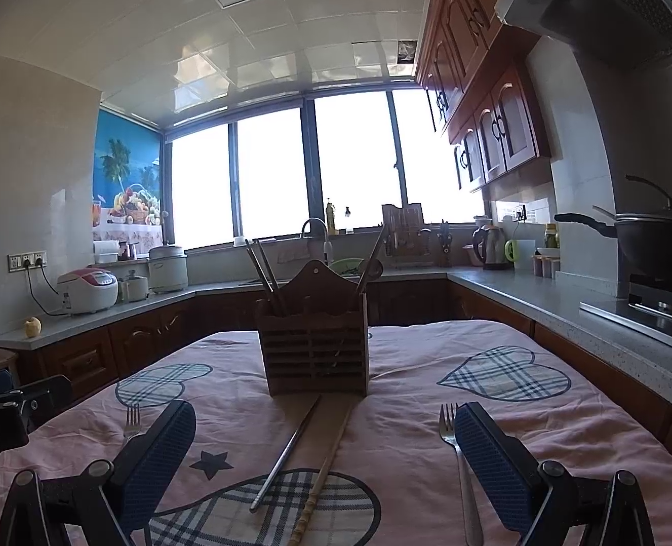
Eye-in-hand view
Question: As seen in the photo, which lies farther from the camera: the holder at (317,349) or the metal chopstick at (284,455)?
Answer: the holder

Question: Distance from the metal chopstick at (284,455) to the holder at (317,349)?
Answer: 0.16 metres

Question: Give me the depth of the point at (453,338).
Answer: 0.60 metres

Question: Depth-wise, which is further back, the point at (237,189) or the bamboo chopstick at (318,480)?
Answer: the point at (237,189)

